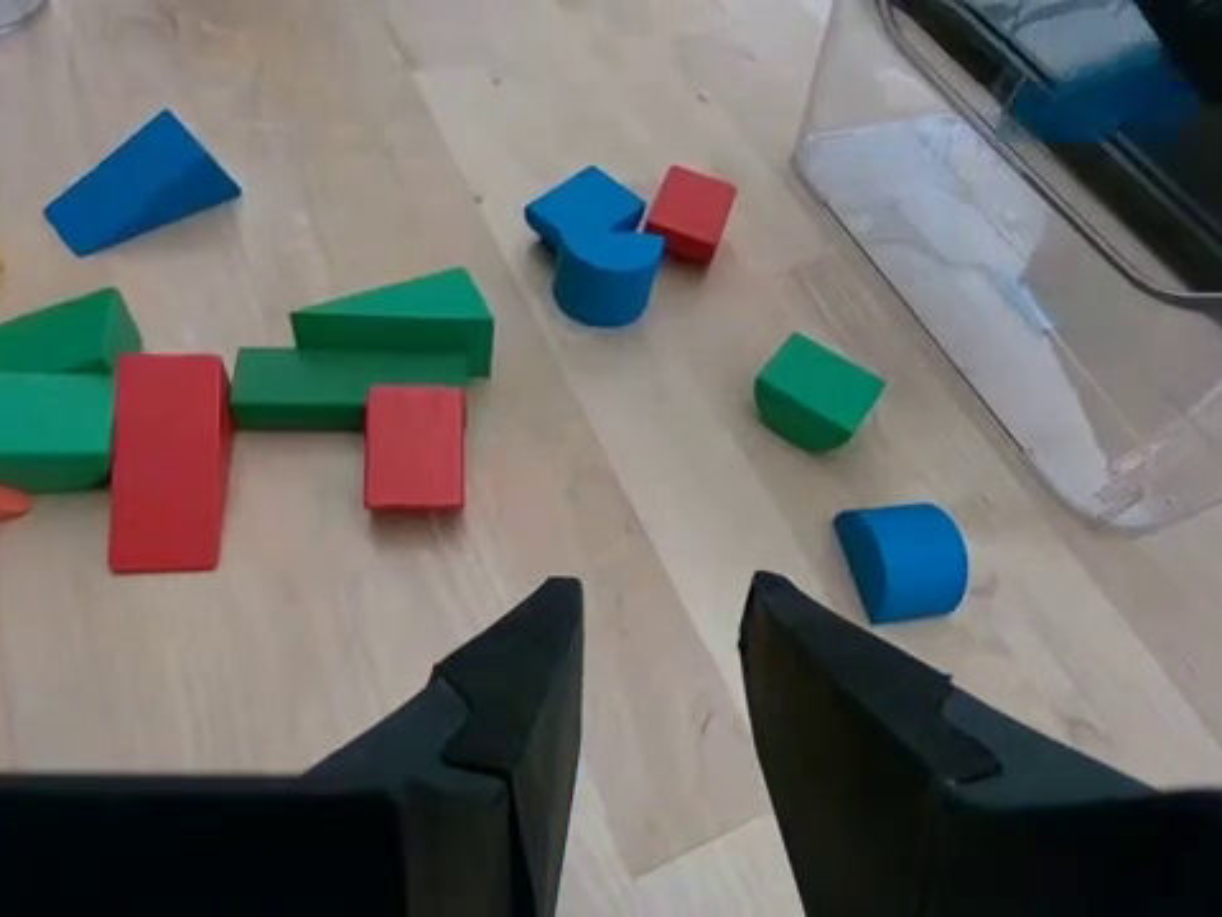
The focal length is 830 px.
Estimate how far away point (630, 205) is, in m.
0.322
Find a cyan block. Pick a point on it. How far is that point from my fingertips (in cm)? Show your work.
Where the fingertips would meet: pixel (676, 603), depth ≈ 10.9 cm
Cyan block: pixel (161, 179), depth ≈ 30.2 cm
Forward = object depth - fingertip depth = 30.2 - 10.9 = 19.3 cm
Right of the fingertips ≈ -17.0 cm
Down from the fingertips ≈ -12.2 cm
Straight-line distance = √(forward² + right² + down²) = √(19.3² + (-17.0)² + (-12.2)²) = 28.5 cm
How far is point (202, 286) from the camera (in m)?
0.298
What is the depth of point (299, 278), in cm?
30.7
